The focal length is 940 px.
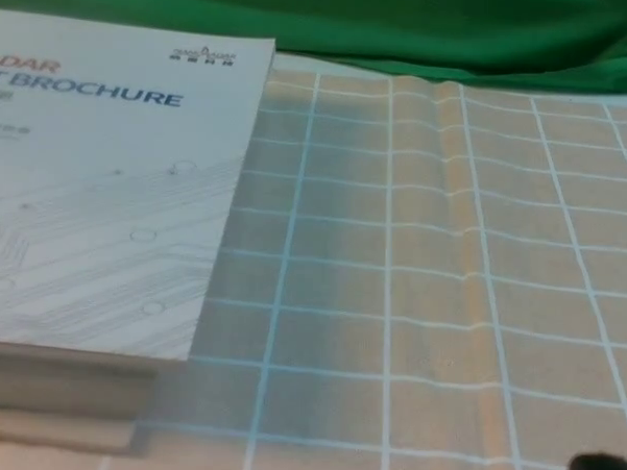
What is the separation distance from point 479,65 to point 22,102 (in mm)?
239

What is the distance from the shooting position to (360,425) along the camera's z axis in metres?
0.299

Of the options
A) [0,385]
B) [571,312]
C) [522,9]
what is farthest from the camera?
[522,9]

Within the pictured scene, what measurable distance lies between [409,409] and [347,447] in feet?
0.088

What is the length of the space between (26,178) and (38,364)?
3.47 inches

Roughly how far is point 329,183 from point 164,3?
0.569ft

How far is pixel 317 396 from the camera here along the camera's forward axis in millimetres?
309

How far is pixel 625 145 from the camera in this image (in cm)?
45.1

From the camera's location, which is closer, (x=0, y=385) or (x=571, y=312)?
(x=0, y=385)

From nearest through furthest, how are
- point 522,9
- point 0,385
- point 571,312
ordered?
point 0,385, point 571,312, point 522,9

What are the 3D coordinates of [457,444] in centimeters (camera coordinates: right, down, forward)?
(4.5, 6.6, 29.4)

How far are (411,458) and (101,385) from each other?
0.315 ft

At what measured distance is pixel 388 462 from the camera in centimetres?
28.7

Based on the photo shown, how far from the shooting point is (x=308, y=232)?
1.267 ft

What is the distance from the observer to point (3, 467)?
27.5 centimetres

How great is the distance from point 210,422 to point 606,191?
21.8 cm

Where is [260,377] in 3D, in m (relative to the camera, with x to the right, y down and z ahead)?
(-0.018, 0.048, 0.314)

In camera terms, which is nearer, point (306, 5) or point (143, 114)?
point (143, 114)

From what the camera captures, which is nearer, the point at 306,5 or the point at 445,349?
the point at 445,349

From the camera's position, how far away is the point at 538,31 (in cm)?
49.4

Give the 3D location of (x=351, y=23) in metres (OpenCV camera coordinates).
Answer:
(0.020, -0.115, 0.517)

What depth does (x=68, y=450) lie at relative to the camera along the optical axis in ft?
0.927

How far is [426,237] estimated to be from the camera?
38.6 centimetres
